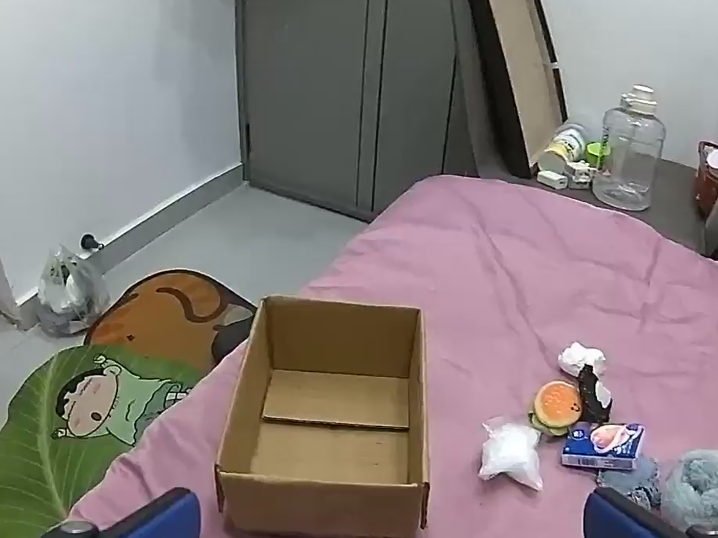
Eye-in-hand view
Between the grey-blue fluffy toy at column 712, row 488 and the black-and-white toy at column 594, row 392, the lens is nearest to the grey-blue fluffy toy.
In this photo, of the pink bedspread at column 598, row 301 and the white bag, the more distant one is the pink bedspread.
Seen from the camera, the grey door lies at a depth of 1380 millimeters.
A gripper closing on the burger toy at column 555, row 407 needs an opening of about 48 millimeters.
The range from the camera to the blue tissue pack is 503 millimeters.
